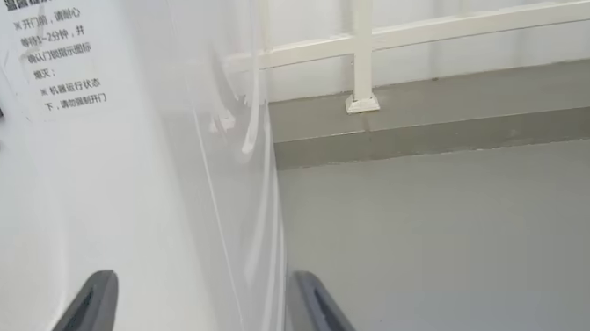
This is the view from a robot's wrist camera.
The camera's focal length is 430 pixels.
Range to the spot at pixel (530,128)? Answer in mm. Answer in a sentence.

The image puts the spot at pixel (530,128) at a depth of 967 mm.

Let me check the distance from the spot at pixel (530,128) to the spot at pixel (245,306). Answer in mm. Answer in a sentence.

The spot at pixel (530,128) and the spot at pixel (245,306) are 850 mm apart.

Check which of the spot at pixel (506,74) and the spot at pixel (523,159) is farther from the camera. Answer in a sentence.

Ranking the spot at pixel (506,74) and the spot at pixel (523,159) by depth, the farther comes out as the spot at pixel (506,74).

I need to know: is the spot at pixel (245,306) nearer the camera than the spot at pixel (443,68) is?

Yes.

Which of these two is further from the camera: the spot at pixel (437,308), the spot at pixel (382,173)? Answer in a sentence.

Given the spot at pixel (437,308) and the spot at pixel (382,173), the farther one from the lens is the spot at pixel (382,173).

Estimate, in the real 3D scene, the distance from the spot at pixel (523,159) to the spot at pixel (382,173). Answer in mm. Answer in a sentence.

The vector from the spot at pixel (523,159) to the spot at pixel (382,173) has a length of 258 mm.

